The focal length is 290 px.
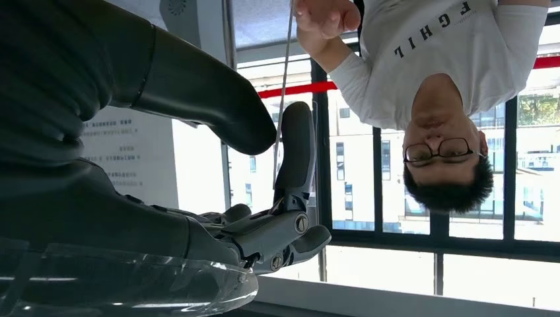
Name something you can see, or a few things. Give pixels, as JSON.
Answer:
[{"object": "thin card", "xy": [282, 99]}]

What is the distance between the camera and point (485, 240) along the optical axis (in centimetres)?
227.4

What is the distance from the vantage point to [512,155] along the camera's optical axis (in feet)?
7.27

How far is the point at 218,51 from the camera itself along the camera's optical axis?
132.7 cm

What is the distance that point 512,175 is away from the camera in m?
2.21

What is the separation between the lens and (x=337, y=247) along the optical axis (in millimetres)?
2783

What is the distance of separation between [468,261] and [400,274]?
55.5 centimetres

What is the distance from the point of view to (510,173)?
2217 mm

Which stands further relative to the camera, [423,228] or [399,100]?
[423,228]

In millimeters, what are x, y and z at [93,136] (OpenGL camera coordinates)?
(-1406, 195, -2135)

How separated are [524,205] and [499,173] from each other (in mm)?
297

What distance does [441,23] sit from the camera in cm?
71.4

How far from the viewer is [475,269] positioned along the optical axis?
7.645 feet

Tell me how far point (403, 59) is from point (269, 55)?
2293 millimetres

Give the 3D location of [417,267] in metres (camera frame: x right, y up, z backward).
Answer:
(1.225, -0.935, -2.499)

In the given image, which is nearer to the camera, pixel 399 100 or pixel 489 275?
pixel 399 100

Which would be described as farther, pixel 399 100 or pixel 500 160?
pixel 500 160

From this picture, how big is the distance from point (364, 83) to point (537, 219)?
2.30 meters
